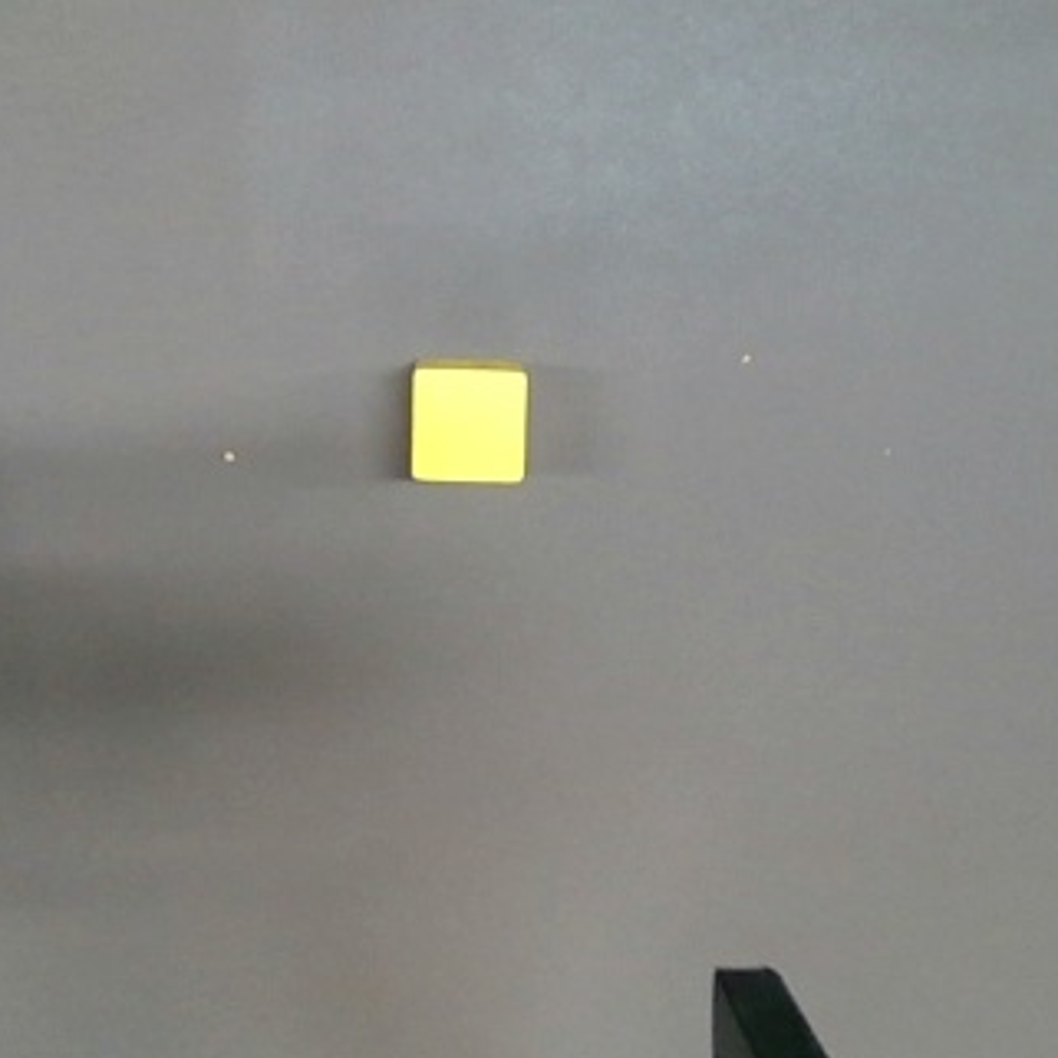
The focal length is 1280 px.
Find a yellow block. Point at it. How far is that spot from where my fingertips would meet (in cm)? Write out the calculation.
Where the fingertips would meet: at (339, 997), depth ≈ 16.4 cm
Yellow block: at (469, 403), depth ≈ 55.8 cm
Forward = object depth − fingertip depth = 55.8 − 16.4 = 39.4 cm
Right of the fingertips ≈ 3.1 cm
Down from the fingertips ≈ -11.6 cm
Distance = √(forward² + right² + down²) = √(39.4² + 3.1² + (-11.6)²) = 41.2 cm
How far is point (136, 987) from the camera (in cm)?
68.1
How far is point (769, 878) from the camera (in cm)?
65.7
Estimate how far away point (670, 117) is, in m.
0.574
